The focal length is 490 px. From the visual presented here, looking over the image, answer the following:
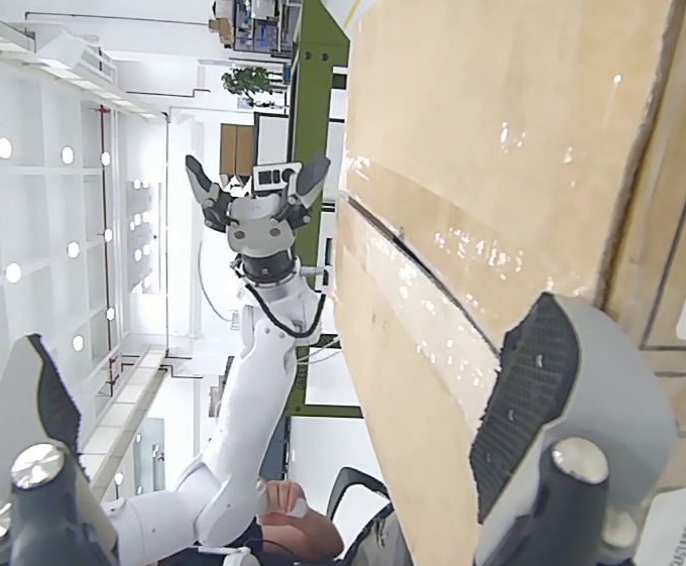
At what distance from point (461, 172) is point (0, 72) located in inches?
258.87

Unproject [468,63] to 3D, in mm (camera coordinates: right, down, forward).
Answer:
(37, -66, 148)

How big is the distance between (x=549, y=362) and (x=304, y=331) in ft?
1.66

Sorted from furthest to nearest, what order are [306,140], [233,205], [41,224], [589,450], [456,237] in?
1. [41,224]
2. [306,140]
3. [233,205]
4. [456,237]
5. [589,450]

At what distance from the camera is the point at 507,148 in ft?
0.41

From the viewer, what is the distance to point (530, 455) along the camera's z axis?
7.7 cm

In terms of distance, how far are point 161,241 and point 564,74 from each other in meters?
7.19

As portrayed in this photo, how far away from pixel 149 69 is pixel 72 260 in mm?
2792

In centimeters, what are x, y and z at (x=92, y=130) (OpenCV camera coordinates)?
(-360.3, -217.3, 666.6)

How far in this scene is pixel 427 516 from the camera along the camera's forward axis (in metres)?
0.19

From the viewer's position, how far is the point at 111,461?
226.24 inches

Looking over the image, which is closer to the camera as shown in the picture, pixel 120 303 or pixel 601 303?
pixel 601 303

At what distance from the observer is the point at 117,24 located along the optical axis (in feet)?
17.77

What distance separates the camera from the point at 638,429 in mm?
76

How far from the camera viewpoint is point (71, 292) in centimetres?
619.5

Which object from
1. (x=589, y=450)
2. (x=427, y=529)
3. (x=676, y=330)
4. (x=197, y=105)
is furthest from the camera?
(x=197, y=105)

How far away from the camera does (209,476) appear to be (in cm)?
61.5

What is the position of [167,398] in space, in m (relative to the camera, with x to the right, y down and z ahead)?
(-2.478, 1.589, 6.464)

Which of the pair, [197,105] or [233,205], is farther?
[197,105]

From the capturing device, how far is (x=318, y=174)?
1.558 ft

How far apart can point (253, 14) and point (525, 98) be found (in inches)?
250.67

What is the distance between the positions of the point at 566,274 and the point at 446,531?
0.381 ft

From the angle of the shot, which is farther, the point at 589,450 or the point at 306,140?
the point at 306,140
